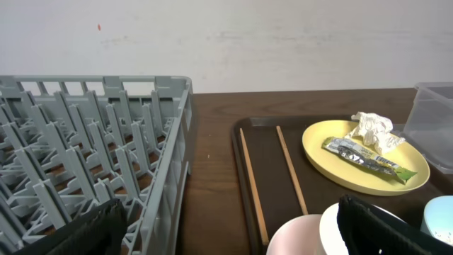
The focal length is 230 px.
Input: With the grey dish rack at pixel column 59, row 149 as the fixed target, is the thin wooden chopstick at pixel column 262, row 224 moved down or up in the image?
a) up b) down
Output: a
Input: To get the grey dish rack at pixel column 59, row 149 over to the thin wooden chopstick at pixel column 262, row 224, would it have to go right or left in the image?
a) left b) right
Output: b
Input: Tell me: which way should the gripper move sideways to line up with the round yellow plate at pixel column 351, row 176, left or right?
a) right b) left
Output: a
